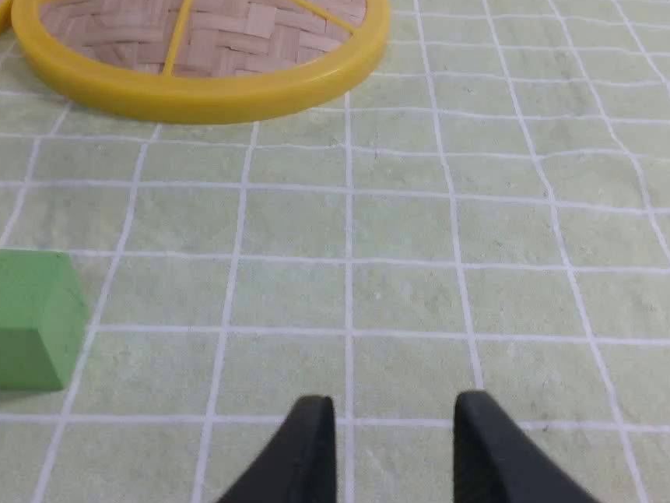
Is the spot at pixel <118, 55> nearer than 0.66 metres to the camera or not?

yep

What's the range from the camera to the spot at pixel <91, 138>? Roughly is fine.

35 centimetres

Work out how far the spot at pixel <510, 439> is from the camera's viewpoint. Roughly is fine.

10 centimetres

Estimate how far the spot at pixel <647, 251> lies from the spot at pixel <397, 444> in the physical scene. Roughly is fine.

15 centimetres

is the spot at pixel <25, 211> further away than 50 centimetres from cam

nope

